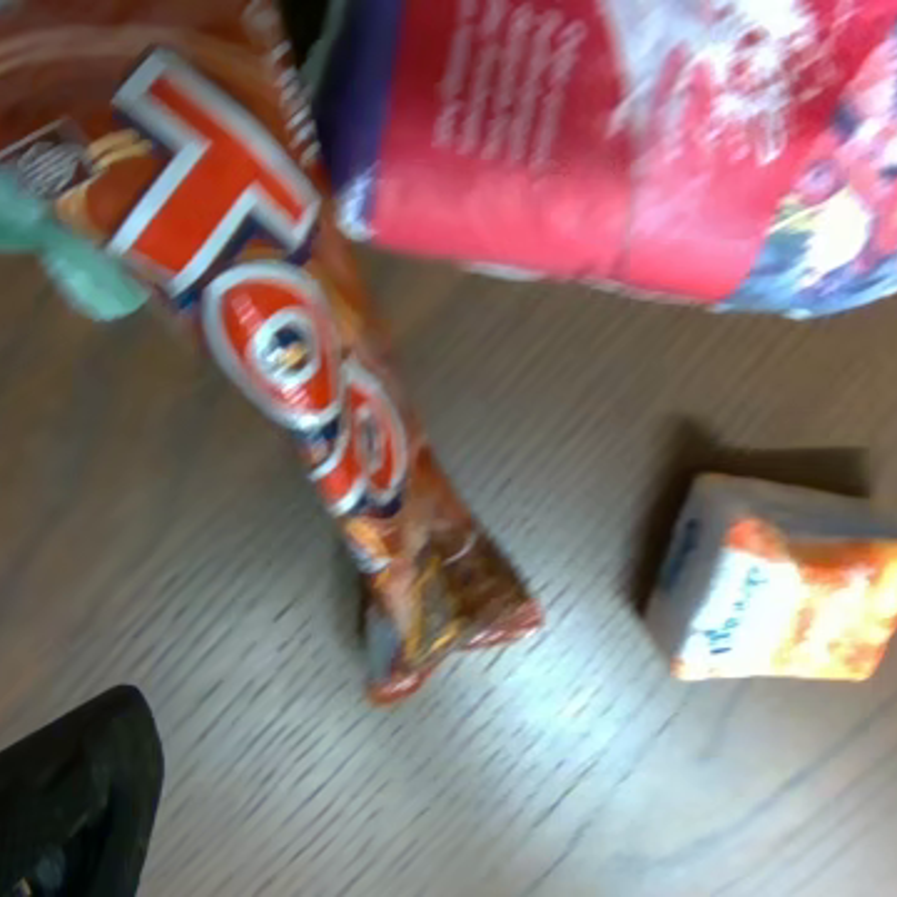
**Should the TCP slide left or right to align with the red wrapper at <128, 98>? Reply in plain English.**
Left.

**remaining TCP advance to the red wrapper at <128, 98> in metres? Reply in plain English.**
0.048 m from the fingertips.

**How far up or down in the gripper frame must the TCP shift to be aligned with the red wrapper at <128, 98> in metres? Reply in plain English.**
Offset is 0.069 m up.

